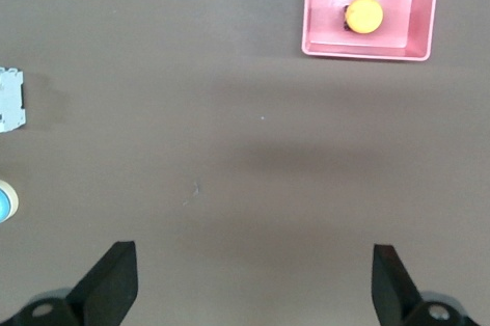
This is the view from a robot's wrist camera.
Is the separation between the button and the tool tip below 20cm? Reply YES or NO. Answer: NO
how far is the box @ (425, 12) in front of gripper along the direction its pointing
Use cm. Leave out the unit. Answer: 32.2
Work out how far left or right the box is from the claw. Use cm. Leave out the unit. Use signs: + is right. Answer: +17.8
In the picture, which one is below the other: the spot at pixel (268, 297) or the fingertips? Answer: the spot at pixel (268, 297)
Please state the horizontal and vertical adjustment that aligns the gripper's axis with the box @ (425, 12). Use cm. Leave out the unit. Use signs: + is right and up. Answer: +17.8, +13.5
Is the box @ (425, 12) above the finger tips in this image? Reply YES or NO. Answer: YES
